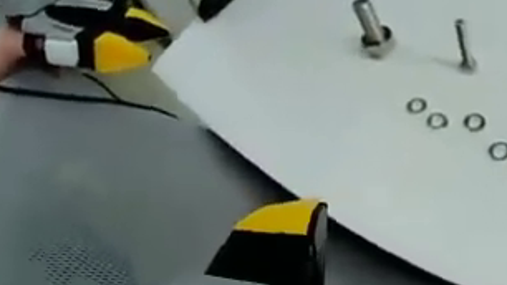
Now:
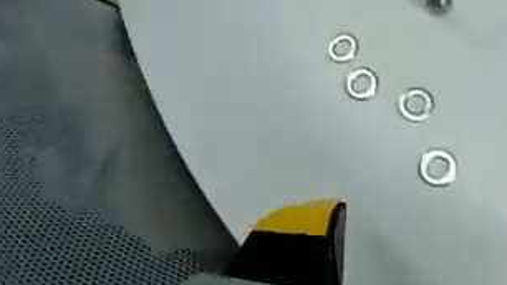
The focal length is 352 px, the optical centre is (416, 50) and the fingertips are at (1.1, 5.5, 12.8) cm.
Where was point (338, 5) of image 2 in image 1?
[401, 83]
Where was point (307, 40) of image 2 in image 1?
[387, 109]
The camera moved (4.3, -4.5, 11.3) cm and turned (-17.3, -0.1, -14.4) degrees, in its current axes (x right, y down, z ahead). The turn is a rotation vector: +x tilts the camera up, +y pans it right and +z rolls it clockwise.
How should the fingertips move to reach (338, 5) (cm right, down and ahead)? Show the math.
In image 1: (401, 83)
Lens distortion: small
Without the rotation = (401, 83) rotated by (17.3, 0.1, 14.4) degrees = (407, -28)
Shift in x = 407 - 338 = 69 px
Pixels from centre = 407 - 416 = -9 px
Depth = (focal length * move right - pixels from centre * move ahead) / shift = (352 * 4.3 - (-9) * 11.3) / 69 = (1513.6 - (-101.7)) / 69 = 1615.3 / 69 = 23.4 cm
Right of the camera = (x - centre x) * depth / focal length = (338 - 416) * 23.4 / 352 = -5.2 cm
Down from the camera = (y - centre y) * depth / focal length = (5 - 50) * 23.4 / 352 = -3.0 cm
Offset = (right, down, depth) - fingertips = (-5.2, -3.0, 23.4) - (1.1, 5.5, 12.8) = (-6.3, -8.5, 10.6) cm
Is that point where the fingertips would close? no
